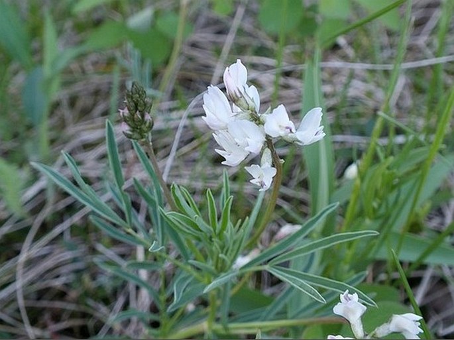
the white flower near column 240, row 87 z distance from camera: 12 in
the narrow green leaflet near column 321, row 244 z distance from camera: 13 in
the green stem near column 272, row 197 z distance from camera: 13 in
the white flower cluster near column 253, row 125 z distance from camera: 12 in
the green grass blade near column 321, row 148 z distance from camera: 16 in
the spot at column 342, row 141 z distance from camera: 20 in
